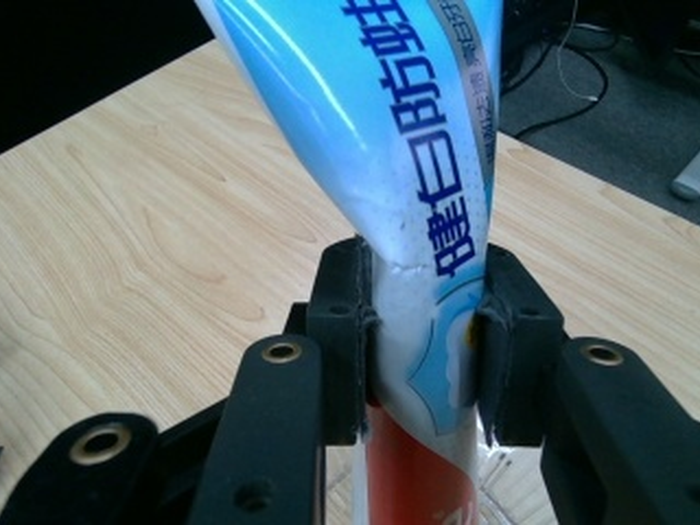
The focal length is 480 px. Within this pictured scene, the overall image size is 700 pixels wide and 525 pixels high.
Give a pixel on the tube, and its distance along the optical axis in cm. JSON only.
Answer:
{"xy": [405, 165], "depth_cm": 7.4}

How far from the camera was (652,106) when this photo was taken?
137.2cm

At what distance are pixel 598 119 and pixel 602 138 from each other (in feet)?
0.29

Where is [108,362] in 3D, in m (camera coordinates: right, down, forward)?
(-0.143, 0.059, 0.290)

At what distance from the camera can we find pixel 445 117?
76 millimetres

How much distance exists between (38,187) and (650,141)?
1.44 m

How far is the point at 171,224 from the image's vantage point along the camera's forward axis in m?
0.35

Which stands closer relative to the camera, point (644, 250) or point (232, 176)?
point (644, 250)

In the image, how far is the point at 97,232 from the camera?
353 mm

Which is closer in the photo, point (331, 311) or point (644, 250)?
point (331, 311)

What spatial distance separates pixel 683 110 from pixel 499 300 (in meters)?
1.66

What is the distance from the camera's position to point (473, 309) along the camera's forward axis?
0.273ft

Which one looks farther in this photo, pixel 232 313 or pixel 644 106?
pixel 644 106

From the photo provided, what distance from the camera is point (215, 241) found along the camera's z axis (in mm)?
338

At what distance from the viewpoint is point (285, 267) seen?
319 mm

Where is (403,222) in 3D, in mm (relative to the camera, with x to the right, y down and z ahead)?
(9, -6, 76)

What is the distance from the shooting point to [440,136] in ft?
0.25

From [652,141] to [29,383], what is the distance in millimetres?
1502
